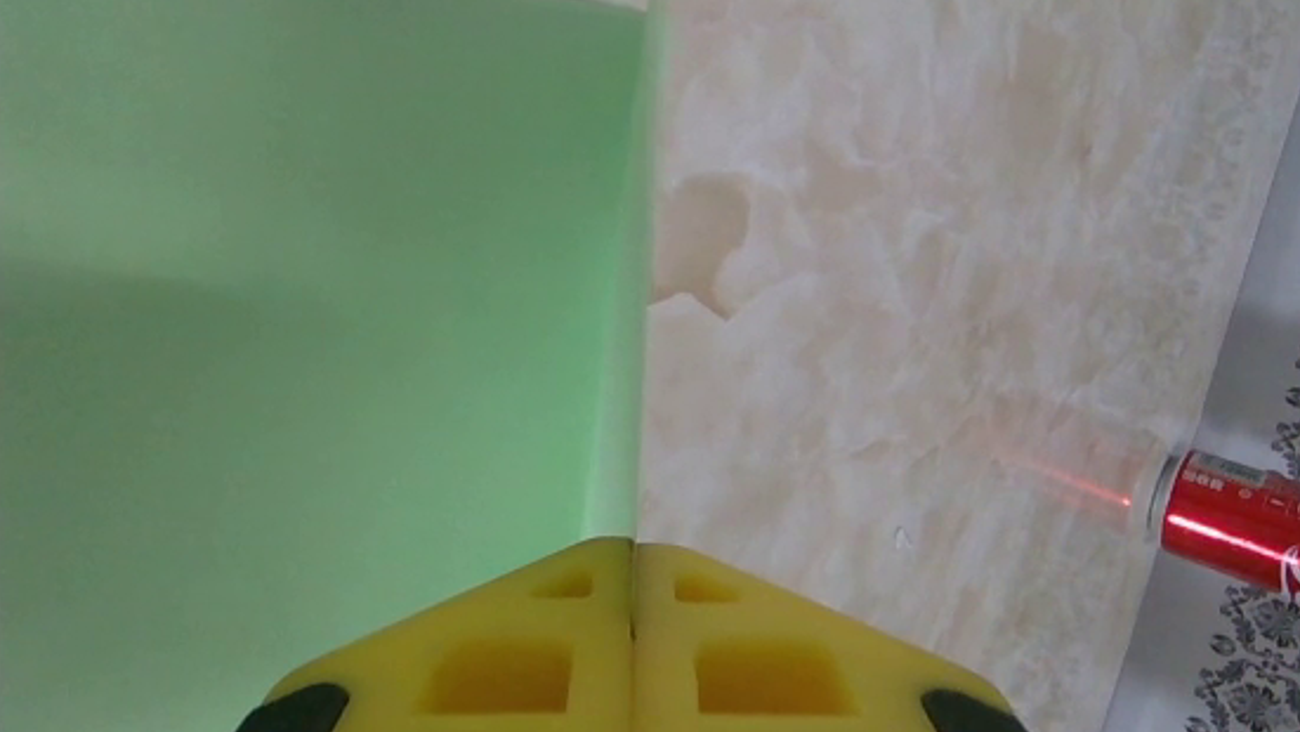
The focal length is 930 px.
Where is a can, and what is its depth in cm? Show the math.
Location: (1275, 532)
Edges: (1266, 588), (1299, 482)
Size in pixels = √((1299 - 1266)² + (588 - 482)²) = 111 px
Real size ≈ 6.3 cm
Distance = focal length × real size / size in pixels = 930 × 6.3 / 111 = 52.8 cm
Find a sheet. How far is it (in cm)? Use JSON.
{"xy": [312, 338], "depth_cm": 12.3}
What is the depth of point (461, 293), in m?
0.140
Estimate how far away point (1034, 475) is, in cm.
37.2
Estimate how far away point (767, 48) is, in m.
0.181
